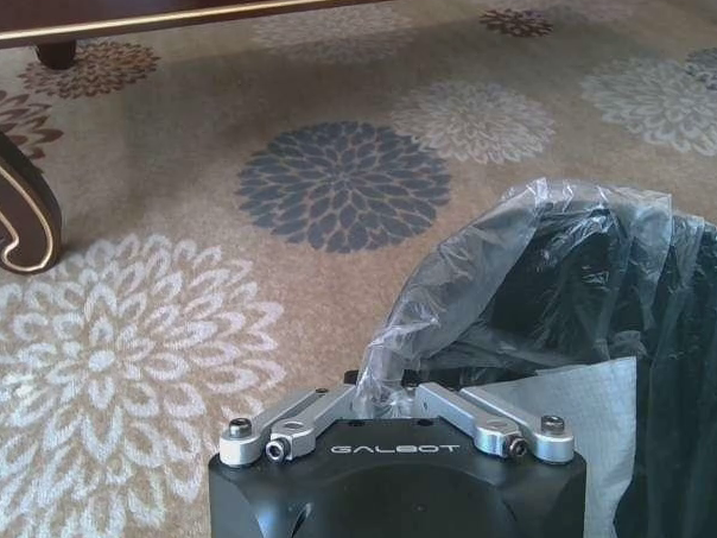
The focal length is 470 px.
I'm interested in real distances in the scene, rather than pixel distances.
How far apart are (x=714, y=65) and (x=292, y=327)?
1.256 meters

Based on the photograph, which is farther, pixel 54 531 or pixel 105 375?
pixel 105 375

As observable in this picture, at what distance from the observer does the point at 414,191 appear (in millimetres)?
808

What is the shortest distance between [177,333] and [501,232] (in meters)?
0.504

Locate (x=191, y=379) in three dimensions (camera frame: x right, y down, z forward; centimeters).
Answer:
(-20.0, 13.3, 56.0)

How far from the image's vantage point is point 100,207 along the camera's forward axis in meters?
0.770

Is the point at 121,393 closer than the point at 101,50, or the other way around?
the point at 121,393

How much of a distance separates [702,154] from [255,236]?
33.69 inches

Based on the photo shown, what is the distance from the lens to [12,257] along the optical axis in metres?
0.643

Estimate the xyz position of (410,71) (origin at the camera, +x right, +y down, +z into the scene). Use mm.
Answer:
(123, -470, 1117)

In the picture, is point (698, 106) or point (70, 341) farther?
point (698, 106)

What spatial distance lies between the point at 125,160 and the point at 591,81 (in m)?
1.038

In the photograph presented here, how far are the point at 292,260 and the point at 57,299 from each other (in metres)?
0.326

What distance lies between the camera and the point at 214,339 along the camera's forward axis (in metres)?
0.599

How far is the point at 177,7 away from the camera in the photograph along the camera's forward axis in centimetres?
50.8

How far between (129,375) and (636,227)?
21.75 inches

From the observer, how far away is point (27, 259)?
65.4cm

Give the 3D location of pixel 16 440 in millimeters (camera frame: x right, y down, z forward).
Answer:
(-375, 187, 506)

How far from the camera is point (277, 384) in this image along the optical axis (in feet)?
1.832

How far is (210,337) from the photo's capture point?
0.600 meters

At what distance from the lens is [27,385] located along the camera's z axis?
1.804 feet

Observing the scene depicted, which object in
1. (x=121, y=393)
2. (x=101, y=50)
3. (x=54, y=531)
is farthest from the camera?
(x=101, y=50)

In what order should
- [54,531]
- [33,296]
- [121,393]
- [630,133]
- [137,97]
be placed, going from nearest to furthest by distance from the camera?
[54,531], [121,393], [33,296], [630,133], [137,97]
